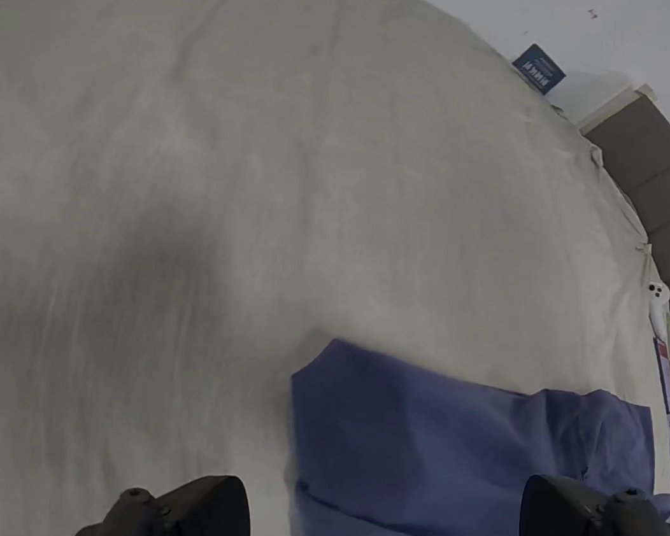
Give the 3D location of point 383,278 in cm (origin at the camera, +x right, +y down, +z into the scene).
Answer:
(3.0, 0.6, 22.0)

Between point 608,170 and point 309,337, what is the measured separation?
1157 millimetres

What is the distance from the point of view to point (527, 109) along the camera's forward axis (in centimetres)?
66.2

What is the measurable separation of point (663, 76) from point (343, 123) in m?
1.394

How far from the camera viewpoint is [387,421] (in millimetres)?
170

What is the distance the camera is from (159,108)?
0.628ft

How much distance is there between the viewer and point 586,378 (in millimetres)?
316

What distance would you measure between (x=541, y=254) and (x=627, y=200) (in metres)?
0.730

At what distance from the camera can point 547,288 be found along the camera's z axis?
33.9cm

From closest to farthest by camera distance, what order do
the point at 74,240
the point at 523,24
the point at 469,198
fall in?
the point at 74,240 < the point at 469,198 < the point at 523,24

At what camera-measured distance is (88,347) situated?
0.399 ft

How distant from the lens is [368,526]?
0.457ft

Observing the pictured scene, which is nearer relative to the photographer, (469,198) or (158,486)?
(158,486)

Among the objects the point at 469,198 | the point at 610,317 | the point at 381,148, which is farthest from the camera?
the point at 610,317

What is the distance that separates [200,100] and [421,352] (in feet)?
0.696

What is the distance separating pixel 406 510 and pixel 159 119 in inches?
9.94

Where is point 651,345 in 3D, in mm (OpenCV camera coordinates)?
(614, 133, 507)

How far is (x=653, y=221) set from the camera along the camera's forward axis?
71.4cm

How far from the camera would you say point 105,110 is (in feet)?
0.564

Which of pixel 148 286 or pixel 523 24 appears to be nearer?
pixel 148 286

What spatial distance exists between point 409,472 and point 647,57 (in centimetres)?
144.5

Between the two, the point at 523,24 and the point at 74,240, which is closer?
the point at 74,240

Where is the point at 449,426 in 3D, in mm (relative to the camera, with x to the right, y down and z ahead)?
(65, 90, 185)
